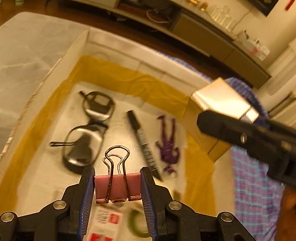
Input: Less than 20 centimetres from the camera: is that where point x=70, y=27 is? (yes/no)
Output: no
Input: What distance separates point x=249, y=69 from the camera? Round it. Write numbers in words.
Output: one hundred fifty centimetres
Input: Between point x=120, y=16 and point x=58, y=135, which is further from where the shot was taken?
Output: point x=120, y=16
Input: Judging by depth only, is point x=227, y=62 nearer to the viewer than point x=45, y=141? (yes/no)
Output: no
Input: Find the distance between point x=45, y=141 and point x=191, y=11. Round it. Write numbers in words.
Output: one hundred forty-two centimetres
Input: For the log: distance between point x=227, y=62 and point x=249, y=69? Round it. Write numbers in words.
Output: twenty-six centimetres
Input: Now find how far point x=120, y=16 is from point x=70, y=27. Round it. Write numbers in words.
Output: one hundred twenty-three centimetres
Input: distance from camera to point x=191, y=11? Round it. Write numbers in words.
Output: one hundred nineteen centimetres
